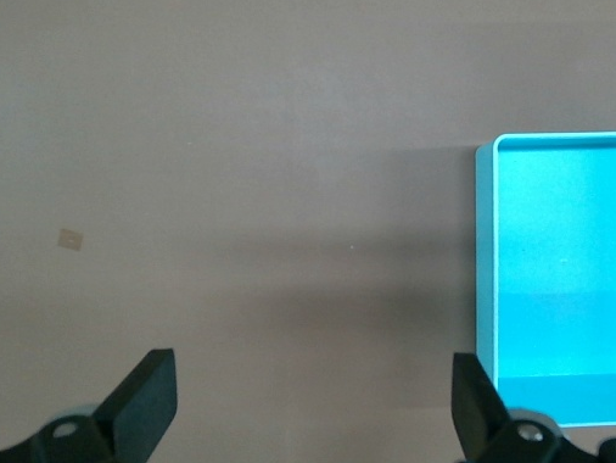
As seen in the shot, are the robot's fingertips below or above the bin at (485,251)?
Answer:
below
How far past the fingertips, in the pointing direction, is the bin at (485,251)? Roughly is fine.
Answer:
around 38 centimeters
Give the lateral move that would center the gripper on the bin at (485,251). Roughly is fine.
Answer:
right: 17 centimeters
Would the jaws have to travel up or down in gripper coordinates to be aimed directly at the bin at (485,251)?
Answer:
down
